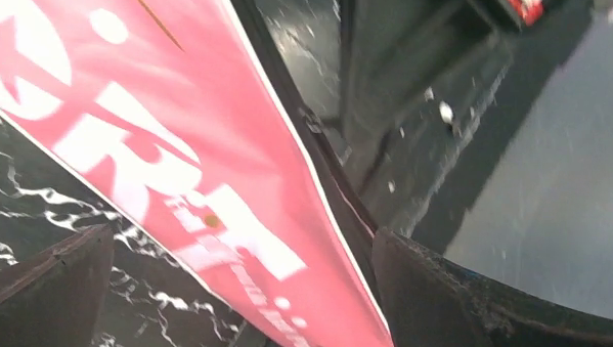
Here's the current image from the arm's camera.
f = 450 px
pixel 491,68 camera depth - 46.4 centimeters.
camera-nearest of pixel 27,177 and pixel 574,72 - Pixel 27,177.
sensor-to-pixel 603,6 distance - 50.8 centimeters.
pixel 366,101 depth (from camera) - 21.4 centimeters.
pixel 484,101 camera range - 46.6 centimeters.
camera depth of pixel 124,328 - 35.0 centimeters.
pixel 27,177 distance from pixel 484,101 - 42.0 centimeters.
